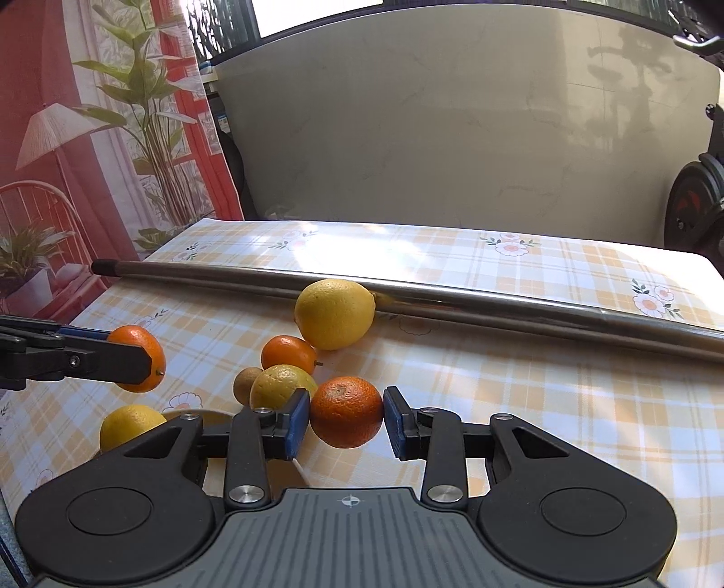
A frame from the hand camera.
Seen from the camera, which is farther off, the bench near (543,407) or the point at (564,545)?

The bench near (543,407)

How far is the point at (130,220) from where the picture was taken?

77.4 cm

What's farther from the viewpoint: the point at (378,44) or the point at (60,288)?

The point at (378,44)

